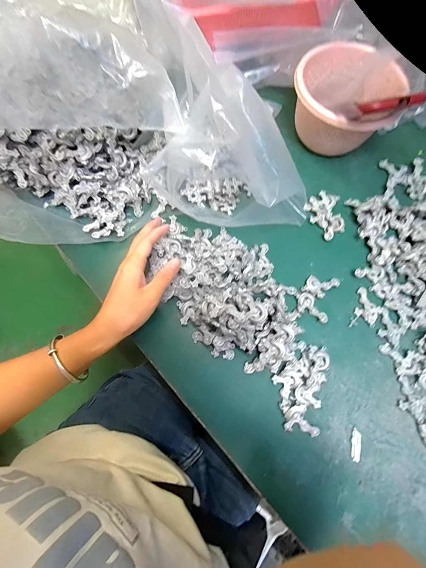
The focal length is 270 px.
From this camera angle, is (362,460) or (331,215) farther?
(331,215)

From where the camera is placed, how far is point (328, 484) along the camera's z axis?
29.7 cm

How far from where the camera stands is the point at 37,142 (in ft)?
1.133

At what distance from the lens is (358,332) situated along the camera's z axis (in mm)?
351

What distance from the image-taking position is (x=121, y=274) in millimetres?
290

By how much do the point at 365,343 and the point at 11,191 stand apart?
1.718 ft

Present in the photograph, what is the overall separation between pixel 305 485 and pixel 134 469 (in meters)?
0.204

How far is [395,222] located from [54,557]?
0.495 m

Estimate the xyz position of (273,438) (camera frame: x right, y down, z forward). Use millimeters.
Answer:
(68, 173, 308)

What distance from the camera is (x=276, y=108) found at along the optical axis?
45.9 centimetres

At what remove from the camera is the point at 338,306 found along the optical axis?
36.1 centimetres

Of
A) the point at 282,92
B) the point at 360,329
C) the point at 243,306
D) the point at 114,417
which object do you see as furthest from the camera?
the point at 282,92

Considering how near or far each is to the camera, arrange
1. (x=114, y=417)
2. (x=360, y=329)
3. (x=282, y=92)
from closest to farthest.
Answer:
1. (x=360, y=329)
2. (x=114, y=417)
3. (x=282, y=92)

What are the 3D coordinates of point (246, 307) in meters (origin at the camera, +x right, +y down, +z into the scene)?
(0.036, 0.026, 0.302)

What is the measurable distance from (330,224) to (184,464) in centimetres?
39.9

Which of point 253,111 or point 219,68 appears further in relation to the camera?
point 219,68

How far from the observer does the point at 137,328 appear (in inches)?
11.55

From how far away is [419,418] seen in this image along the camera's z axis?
318mm

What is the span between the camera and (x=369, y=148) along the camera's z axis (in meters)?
0.443

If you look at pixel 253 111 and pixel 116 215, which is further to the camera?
pixel 116 215

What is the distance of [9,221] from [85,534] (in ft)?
1.052

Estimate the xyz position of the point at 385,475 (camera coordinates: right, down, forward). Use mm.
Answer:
(189, 211, 302)

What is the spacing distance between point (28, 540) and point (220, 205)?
0.372 metres
